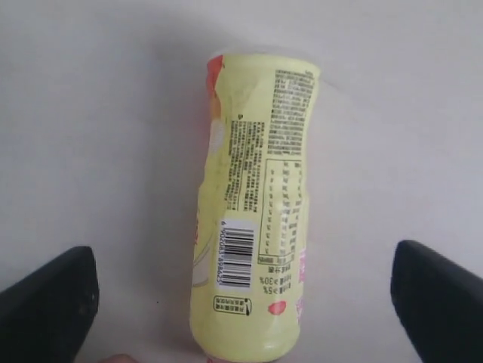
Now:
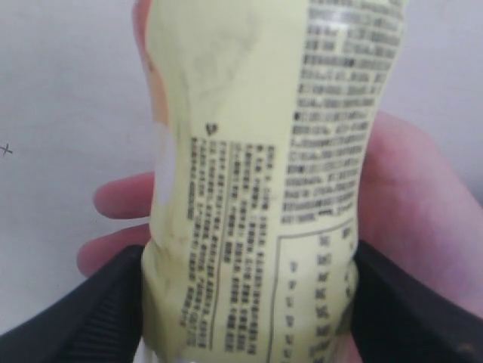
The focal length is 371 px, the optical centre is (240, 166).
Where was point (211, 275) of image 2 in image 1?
moved
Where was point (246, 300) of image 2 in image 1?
moved
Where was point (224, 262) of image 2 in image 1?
moved
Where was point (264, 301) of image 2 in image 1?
moved
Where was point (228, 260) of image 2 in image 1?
moved
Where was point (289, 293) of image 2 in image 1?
moved
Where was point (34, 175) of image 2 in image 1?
out of view
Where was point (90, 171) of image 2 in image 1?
out of view
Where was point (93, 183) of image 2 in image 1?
out of view
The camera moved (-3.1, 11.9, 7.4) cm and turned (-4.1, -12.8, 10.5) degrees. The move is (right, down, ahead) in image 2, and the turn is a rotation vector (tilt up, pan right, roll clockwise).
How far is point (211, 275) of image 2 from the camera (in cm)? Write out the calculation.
Match in image 1: it moved, so can't triangulate
Depth ≈ 7.7 cm
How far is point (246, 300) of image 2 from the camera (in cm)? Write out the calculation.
Match in image 1: it moved, so can't triangulate
Depth ≈ 7.6 cm
